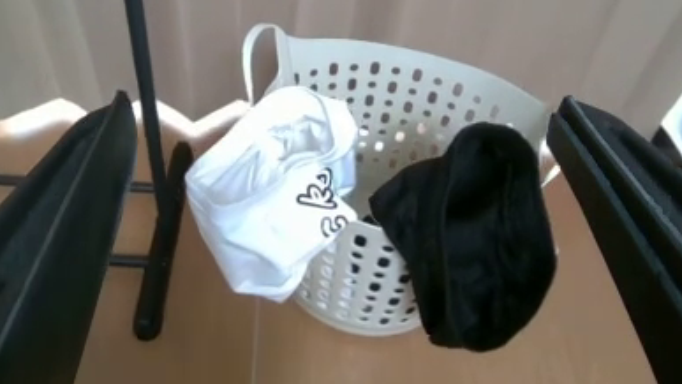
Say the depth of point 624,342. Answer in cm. 100.1 centimetres
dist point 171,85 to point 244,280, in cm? 56.5 centimetres
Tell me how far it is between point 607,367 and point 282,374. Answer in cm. 51.9 centimetres
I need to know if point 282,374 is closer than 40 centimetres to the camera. no
